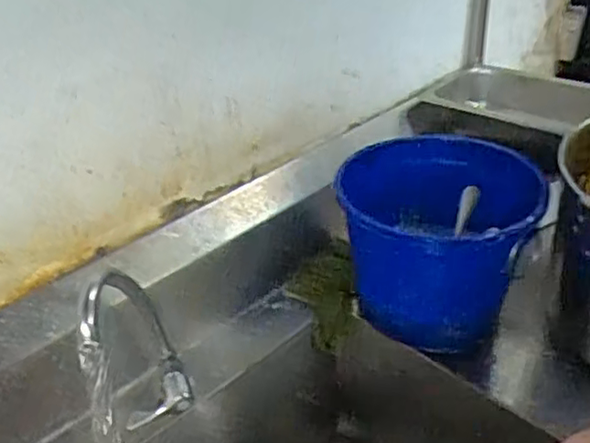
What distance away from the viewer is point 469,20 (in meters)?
1.014

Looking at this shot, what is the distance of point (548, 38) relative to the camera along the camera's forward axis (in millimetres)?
1310

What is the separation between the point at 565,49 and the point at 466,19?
0.643 metres

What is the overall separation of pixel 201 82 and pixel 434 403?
1.588 feet

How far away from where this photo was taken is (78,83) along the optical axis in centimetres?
58.2

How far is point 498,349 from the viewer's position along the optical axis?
71.5 centimetres

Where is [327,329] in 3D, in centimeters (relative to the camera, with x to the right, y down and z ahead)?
(3.9, 12.9, 76.4)

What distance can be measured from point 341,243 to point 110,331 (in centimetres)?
32.1

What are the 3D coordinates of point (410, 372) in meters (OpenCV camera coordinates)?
(0.138, 0.182, 0.771)

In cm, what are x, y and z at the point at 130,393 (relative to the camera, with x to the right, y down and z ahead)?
(-17.9, 18.6, 68.1)

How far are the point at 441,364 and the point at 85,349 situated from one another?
0.415 metres

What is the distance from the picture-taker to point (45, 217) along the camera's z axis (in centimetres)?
59.9

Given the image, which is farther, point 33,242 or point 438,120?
point 438,120

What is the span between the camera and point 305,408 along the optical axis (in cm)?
82.3

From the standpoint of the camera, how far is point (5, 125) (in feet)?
1.801

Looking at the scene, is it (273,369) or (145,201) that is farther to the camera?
(273,369)

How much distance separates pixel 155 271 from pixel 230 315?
0.363ft

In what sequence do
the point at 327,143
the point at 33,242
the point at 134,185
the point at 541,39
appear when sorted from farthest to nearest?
the point at 541,39
the point at 327,143
the point at 134,185
the point at 33,242

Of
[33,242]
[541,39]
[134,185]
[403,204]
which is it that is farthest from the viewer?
[541,39]

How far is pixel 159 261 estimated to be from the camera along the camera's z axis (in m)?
0.689

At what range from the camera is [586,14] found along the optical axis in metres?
1.655

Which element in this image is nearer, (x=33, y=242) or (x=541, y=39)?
(x=33, y=242)

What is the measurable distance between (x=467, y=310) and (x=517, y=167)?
18.8 cm
